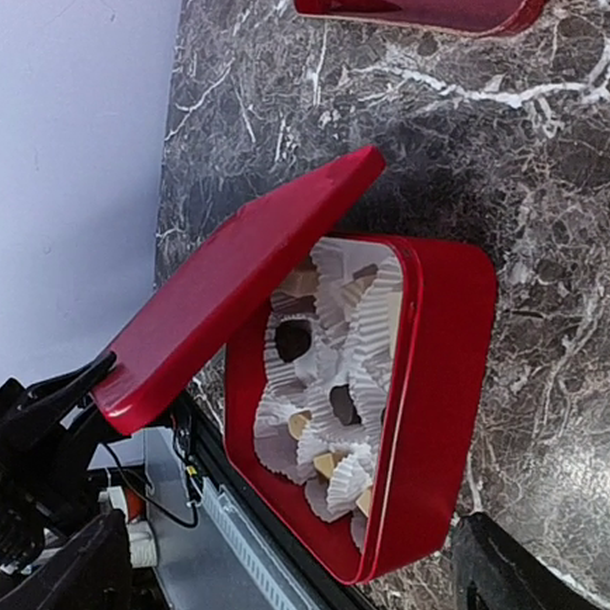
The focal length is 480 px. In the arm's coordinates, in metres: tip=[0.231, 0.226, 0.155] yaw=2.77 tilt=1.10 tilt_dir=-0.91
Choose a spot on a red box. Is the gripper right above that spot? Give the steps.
Red box: pixel (432, 425)
Spot straight below the gripper: (597, 426)
Error right in the picture ≈ -0.069 m
Error up in the picture ≈ -0.003 m
Picture right, in the arm's axes = (cos(yaw), sin(yaw)) = (cos(2.77), sin(2.77)) = (-0.932, 0.363)
Picture up, in the arm's axes = (-sin(yaw), cos(yaw)) = (-0.363, -0.932)
Move = error right × picture right + error up × picture up = -0.069 × (-0.932, 0.363) + (-0.003) × (-0.363, -0.932) = (0.065, -0.022) m
Target = tip + move = (0.231, 0.226) + (0.065, -0.022) = (0.296, 0.204) m
Length of the move = √(0.065² + (-0.022)²) = 0.069 m
Lined up (within 0.02 m)? 0.069 ≥ 0.02, so no
